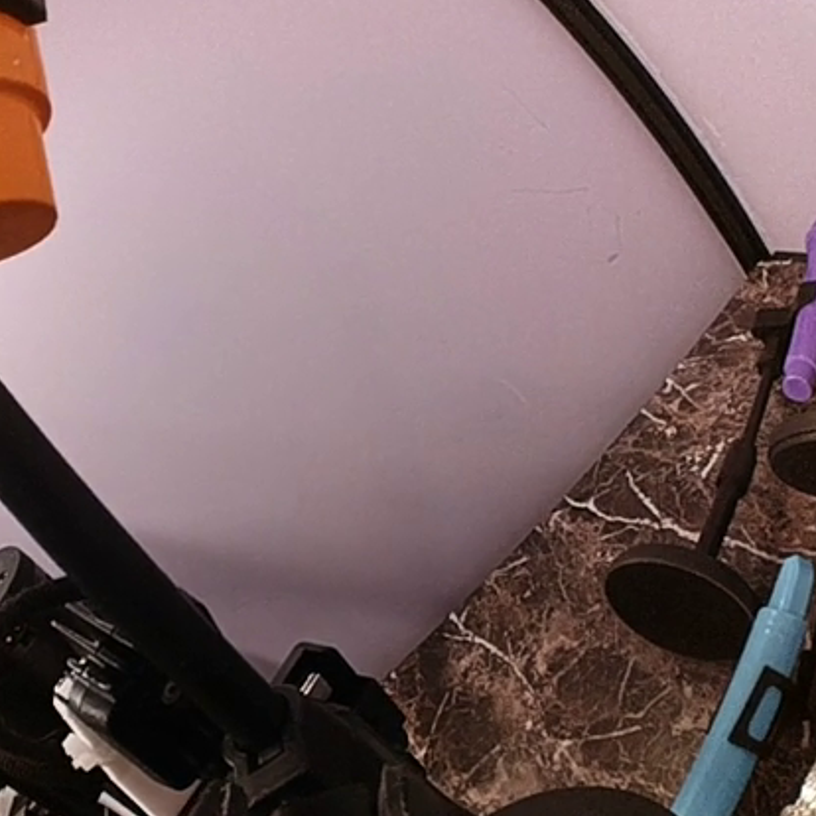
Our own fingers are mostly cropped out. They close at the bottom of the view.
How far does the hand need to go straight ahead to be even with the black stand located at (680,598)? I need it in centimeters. 22.6 cm
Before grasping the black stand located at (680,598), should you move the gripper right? yes
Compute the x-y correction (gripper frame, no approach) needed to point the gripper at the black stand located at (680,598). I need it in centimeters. 21.9 cm right and 13.9 cm down
